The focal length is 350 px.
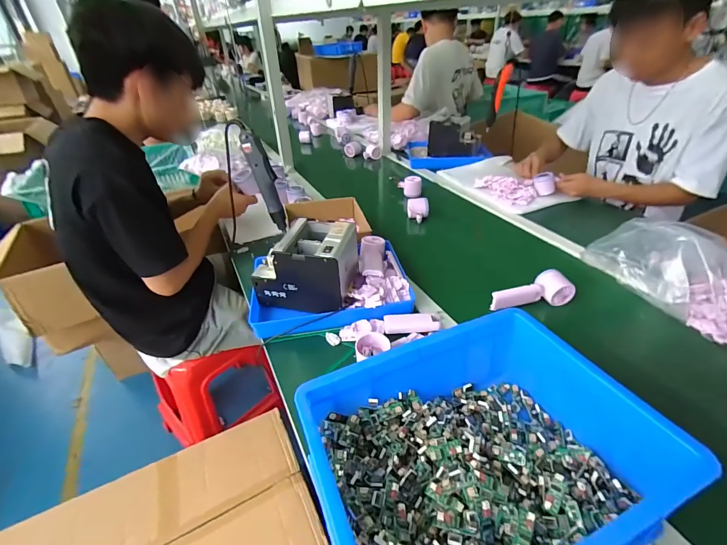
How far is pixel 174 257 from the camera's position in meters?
0.79

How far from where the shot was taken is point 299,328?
2.127 ft

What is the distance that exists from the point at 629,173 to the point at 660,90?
0.23m

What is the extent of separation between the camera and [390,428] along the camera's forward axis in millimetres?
448

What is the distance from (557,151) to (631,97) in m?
0.29

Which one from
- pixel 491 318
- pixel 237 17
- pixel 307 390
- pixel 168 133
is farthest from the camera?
pixel 237 17

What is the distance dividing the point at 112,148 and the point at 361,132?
1.17m

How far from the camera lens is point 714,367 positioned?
594mm

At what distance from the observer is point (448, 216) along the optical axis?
105.1 centimetres

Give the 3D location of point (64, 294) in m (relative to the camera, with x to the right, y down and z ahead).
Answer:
(-0.929, 0.069, 1.102)

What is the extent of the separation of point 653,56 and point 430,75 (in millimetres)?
965

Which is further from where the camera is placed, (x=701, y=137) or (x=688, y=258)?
(x=701, y=137)

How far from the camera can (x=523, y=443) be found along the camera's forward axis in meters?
0.45

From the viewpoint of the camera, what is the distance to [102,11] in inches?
25.61

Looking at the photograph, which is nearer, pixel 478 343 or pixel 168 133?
pixel 478 343

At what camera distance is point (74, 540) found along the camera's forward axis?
71.6cm

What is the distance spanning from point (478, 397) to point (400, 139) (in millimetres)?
1195

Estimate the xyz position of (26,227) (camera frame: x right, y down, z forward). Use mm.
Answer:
(-1173, -155, 1232)

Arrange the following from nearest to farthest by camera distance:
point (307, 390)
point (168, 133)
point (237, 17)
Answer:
point (307, 390), point (168, 133), point (237, 17)

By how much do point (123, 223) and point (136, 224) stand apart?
0.071 feet

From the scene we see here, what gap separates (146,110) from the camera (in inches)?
29.45

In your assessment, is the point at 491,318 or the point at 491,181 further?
the point at 491,181

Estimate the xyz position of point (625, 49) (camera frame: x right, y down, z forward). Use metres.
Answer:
(0.681, -0.579, 0.919)
